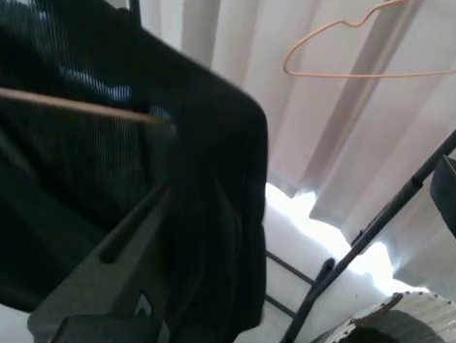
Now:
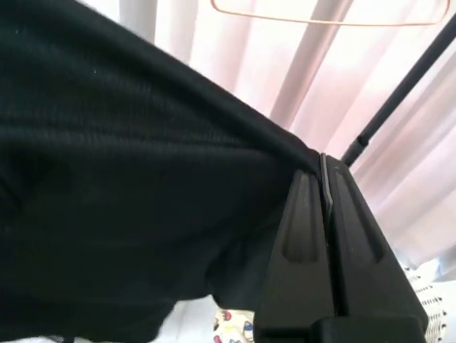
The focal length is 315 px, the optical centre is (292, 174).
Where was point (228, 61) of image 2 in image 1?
[277, 99]
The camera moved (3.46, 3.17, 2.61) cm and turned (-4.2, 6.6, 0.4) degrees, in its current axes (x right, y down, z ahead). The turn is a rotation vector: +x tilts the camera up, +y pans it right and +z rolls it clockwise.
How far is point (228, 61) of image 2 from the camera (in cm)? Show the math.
In image 1: (277, 99)
Lens distortion: small
With the camera's turn undone = (277, 99) rotated by (4.2, -6.6, -0.4) degrees = (239, 73)
Parallax in y = 73 - 61 = 12 px
Pixels from centre = 73 - 174 = -101 px
Depth = (focal length * move down - pixels from centre * move ahead) / parallax = (315 * 3.17 - (-101) * 2.61) / 12 = (998.55 - (-263.61)) / 12 = 1262.16 / 12 = 105.2 cm
